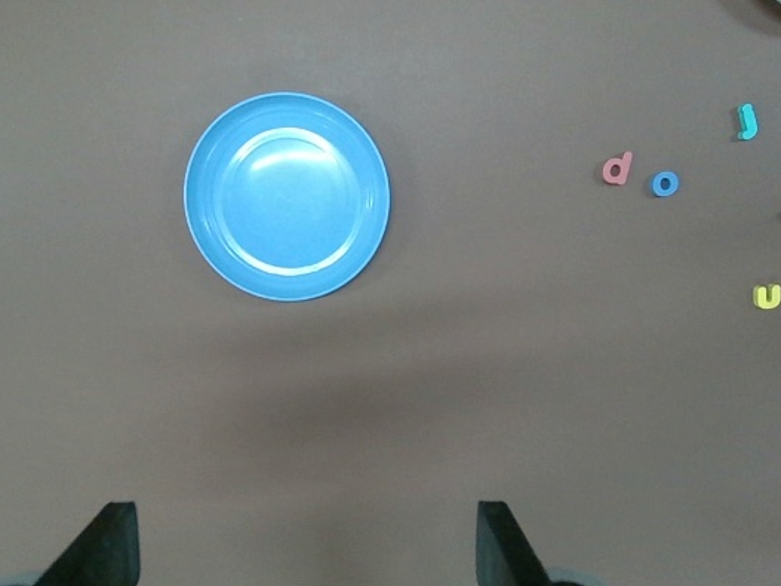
Input: Tell me how to nudge the arm so it's aiming right at the blue plate at pixel [289, 195]. [centimetres]
Output: left: 4.6, then up: 12.7
Input: What depth would a depth sensor at the camera report for the blue plate at pixel [289, 195]? [centimetres] Digits only.
Output: 56.8
